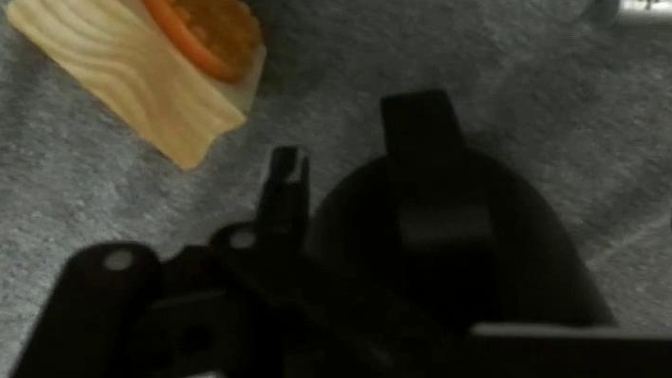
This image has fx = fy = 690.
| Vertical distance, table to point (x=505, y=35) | 0.0 inches |
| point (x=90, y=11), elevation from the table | 1.9 inches |
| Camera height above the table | 7.5 inches |
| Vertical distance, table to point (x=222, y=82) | 1.7 inches |
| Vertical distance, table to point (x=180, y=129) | 1.9 inches |
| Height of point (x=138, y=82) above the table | 1.9 inches |
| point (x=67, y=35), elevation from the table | 1.9 inches |
